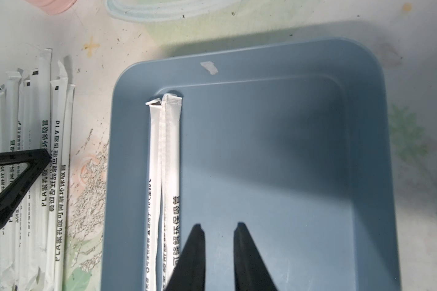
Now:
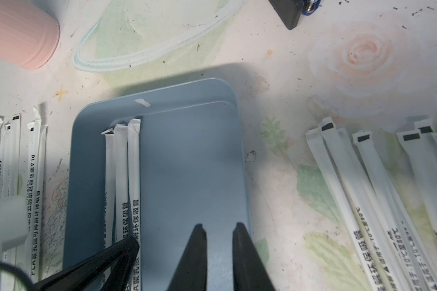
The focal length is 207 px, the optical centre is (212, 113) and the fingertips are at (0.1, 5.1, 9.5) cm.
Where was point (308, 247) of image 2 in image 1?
out of view
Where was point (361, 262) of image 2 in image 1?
out of view
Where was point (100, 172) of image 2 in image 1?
[143, 153]
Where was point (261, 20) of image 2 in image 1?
out of view
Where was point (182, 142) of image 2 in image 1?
[257, 128]
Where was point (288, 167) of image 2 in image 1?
[426, 182]
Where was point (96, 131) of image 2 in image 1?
[140, 99]
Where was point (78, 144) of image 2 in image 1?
[119, 114]
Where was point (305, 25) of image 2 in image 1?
out of view
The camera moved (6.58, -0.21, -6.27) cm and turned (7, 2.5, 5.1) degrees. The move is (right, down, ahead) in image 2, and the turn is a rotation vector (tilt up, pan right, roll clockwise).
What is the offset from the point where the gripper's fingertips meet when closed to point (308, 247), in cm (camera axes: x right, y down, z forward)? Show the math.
Match in image 1: out of view, so can't triangulate
Estimated depth ≈ 18.2 cm
Right of the camera ≈ 8.4 cm
Down from the camera ≈ 11.0 cm
Offset = (right, down, depth) - fingertips = (8.4, 11.0, 18.2) - (0.1, 5.1, 9.5) = (8.3, 5.9, 8.7) cm
If I closed now, would that point be between the fingertips? no
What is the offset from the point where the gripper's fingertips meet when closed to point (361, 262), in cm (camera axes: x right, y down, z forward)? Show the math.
Match in image 1: out of view, so can't triangulate
Estimated depth ≈ 17.0 cm
Right of the camera ≈ 12.2 cm
Down from the camera ≈ 11.5 cm
Offset = (right, down, depth) - fingertips = (12.2, 11.5, 17.0) - (0.1, 5.1, 9.5) = (12.1, 6.4, 7.5) cm
If I closed now, would that point be between the fingertips? no
